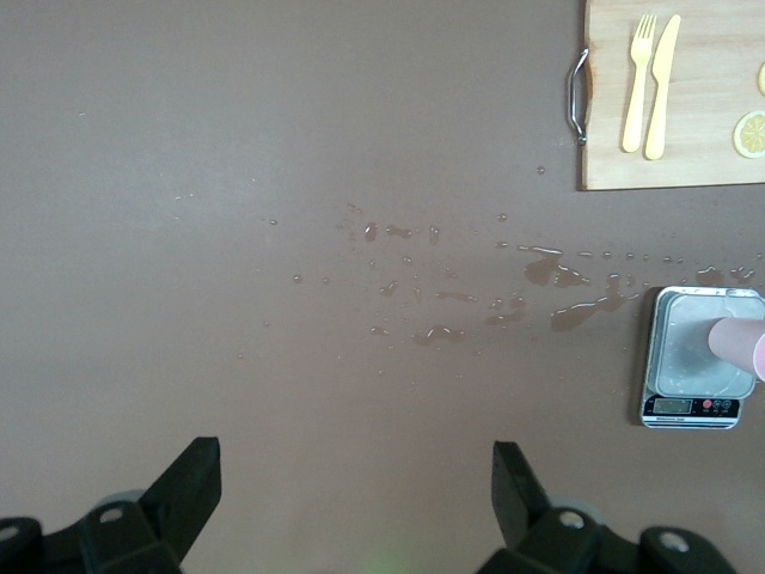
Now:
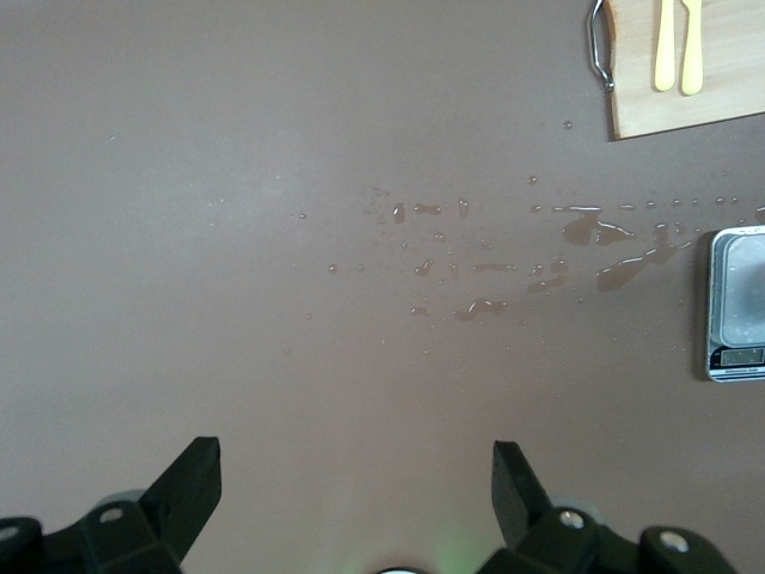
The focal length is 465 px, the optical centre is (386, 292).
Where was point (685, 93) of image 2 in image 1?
[648, 158]
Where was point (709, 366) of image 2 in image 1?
[643, 412]
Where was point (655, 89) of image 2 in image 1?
[622, 149]
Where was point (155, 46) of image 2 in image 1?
[142, 28]
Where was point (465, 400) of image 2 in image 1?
[413, 423]
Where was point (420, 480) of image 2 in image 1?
[359, 499]
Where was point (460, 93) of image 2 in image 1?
[444, 125]
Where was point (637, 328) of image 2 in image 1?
[583, 369]
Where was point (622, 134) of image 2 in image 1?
[588, 186]
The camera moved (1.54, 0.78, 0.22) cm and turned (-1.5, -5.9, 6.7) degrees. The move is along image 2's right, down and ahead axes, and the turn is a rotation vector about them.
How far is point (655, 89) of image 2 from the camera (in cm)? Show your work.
In image 1: (622, 149)
Lens distortion: small
Corrected for the turn = (622, 149) rotated by (1.5, 5.9, -6.7) degrees = (667, 95)
Disparity in x = 667 − 655 = 12 px
Pixels from centre = 667 − 386 = 281 px
Depth = (focal length × move right − pixels from centre × move ahead) / disparity = (465 × 1.54 − 281 × 0.22) / 12 = (716.1 − 61.82) / 12 = 654.28 / 12 = 54.5 cm
